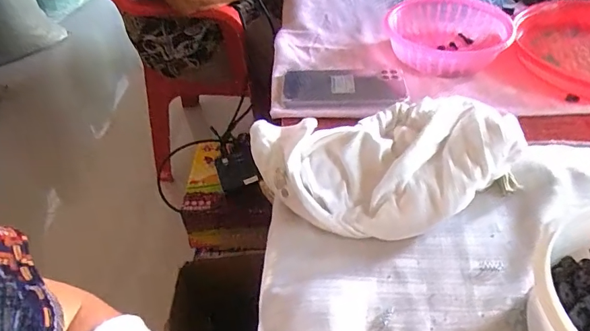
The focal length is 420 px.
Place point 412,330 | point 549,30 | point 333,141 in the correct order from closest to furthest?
point 412,330
point 333,141
point 549,30

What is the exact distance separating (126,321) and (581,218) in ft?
1.119

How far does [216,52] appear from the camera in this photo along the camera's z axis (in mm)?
929

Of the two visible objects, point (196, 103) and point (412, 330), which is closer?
point (412, 330)

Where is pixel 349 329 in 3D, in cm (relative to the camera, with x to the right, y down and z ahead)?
(4.3, 12.9, 33.0)

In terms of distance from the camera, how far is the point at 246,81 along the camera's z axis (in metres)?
1.004

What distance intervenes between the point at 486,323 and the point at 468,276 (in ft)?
0.141

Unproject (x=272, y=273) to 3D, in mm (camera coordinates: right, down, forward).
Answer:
(-20, 98, 382)

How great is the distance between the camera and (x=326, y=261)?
0.380 metres

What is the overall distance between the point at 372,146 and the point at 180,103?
2.655ft

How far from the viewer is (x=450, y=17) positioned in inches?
27.33

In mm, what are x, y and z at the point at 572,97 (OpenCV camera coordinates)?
(352, -87, 534)

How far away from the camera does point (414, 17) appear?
68.8 cm

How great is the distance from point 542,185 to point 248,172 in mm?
525

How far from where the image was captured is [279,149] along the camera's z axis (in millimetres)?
440

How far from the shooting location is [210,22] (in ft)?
2.752

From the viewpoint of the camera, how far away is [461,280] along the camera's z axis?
1.197 ft

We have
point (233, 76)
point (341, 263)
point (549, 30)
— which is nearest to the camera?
point (341, 263)

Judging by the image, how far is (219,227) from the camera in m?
0.826

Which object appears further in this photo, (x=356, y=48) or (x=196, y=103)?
(x=196, y=103)

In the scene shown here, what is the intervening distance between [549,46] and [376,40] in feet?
0.845

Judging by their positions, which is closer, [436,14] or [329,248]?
[329,248]

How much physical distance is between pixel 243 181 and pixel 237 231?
0.102 metres
